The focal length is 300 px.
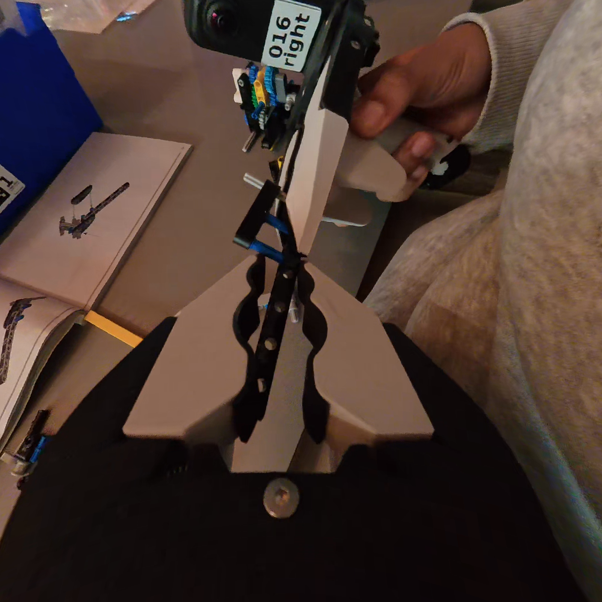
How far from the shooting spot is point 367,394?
7.4cm

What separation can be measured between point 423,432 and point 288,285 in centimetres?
7.8

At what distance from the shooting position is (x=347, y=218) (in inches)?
7.03

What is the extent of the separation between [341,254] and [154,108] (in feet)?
0.930

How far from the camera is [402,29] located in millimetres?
340

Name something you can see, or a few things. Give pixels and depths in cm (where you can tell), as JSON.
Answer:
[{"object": "colourful partial build", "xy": [264, 102], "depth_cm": 25.5}, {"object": "grey axle", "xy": [253, 180]}, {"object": "short black beam", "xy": [256, 215], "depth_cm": 13.3}, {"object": "open instruction booklet", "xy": [82, 211], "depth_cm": 27.1}]

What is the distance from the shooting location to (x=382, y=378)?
0.078 meters

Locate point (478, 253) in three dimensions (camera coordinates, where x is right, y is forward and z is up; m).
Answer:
(0.086, 0.151, 0.023)

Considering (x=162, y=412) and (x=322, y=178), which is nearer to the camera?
(x=162, y=412)

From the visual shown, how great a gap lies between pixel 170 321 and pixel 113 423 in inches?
1.37

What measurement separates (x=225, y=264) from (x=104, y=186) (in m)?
0.161

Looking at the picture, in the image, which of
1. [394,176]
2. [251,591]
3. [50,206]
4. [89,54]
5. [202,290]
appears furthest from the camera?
[89,54]

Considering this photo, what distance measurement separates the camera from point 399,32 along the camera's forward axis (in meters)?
0.338

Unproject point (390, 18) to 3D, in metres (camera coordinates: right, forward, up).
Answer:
(0.104, 0.351, 0.333)

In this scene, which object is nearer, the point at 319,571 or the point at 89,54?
the point at 319,571

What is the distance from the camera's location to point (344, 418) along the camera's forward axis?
0.069 metres

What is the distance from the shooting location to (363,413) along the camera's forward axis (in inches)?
2.74

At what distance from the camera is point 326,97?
13.2cm
